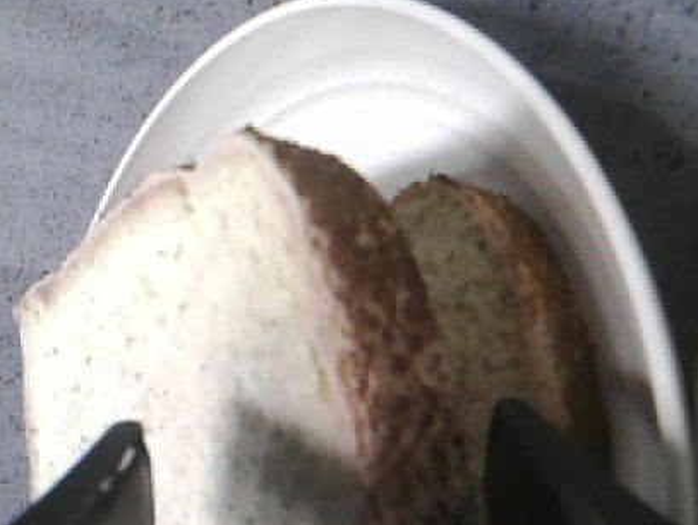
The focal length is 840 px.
**Question:** What's the z-distance of the top slice at <213, 369> from the camera (mm)? Tell me briefly.
**Answer:** Estimated at 129 mm.

**Question:** how far away is pixel <383, 354> from the camera in this shot
In mm, please. Tell me briefly.
**Answer:** Around 106 mm.

**Question:** How do pixel <429, 462> and pixel <511, 146> compare, which is closer to the camera? Answer in a sentence.
**Answer:** Pixel <429, 462> sits closer.

**Question:** Hey, which is nearer the camera, pixel <88, 369> or pixel <486, 206>? Answer in a sentence.
**Answer:** Pixel <486, 206> sits closer.

**Question:** How far into the scene is pixel <283, 450>, counting from the camera (mm)? Answer in a sentence.
**Answer:** I'd say 114 mm.

**Question:** Determine whether pixel <582, 407> is located at a distance greater than 60 mm from the camera.
**Answer:** yep

**Question:** What's the straight distance from pixel <283, 450> over to pixel <511, 146> (mm)? Tell me briefly.
**Answer:** Somewhere around 69 mm.

